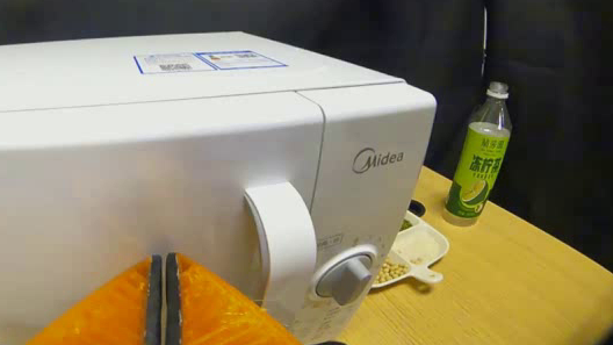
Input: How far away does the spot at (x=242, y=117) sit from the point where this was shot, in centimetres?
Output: 12.7cm, roughly.
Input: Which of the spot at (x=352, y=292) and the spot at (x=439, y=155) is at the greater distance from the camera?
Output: Probably the spot at (x=439, y=155).
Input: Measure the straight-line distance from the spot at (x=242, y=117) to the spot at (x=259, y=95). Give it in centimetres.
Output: Roughly 2.4cm.
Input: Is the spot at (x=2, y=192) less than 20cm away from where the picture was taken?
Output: yes
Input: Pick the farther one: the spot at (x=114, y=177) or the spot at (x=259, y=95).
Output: The spot at (x=259, y=95), it's more distant.
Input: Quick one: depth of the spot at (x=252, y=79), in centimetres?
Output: I'd say 16.9cm.
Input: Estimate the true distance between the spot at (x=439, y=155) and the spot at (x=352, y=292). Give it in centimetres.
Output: Approximately 71.6cm.
